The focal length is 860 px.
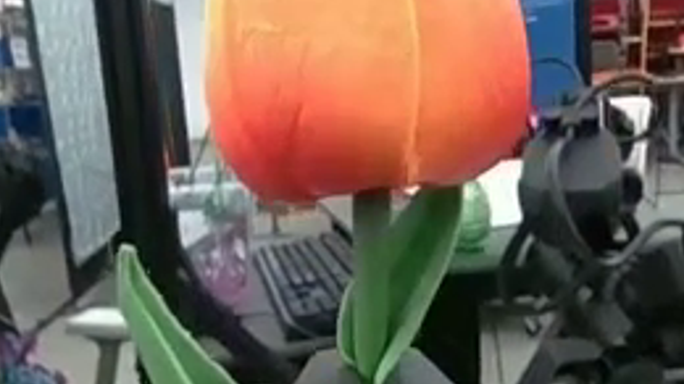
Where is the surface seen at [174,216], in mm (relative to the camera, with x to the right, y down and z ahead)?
(-141, 22, 712)

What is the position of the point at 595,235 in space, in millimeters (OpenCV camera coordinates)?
(160, 28, 552)

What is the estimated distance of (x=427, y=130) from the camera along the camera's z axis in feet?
0.303

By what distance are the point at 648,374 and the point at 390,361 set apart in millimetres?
460

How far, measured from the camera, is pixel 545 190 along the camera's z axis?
21.37 inches

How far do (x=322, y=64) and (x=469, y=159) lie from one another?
0.76 inches

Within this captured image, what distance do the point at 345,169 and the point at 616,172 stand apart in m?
0.467

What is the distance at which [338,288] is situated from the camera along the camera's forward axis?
1.267 meters

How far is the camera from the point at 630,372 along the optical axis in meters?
0.514

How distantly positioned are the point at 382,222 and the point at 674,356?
459mm

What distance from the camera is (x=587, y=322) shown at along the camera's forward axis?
53.1 centimetres

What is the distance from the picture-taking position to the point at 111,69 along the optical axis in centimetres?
67.8

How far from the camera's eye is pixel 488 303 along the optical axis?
41.19 inches

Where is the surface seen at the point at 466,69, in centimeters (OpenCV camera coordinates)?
(1.3, -1.3, 9.3)

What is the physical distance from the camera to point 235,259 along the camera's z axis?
1474mm

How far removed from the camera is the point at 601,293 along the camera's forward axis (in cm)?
53.3
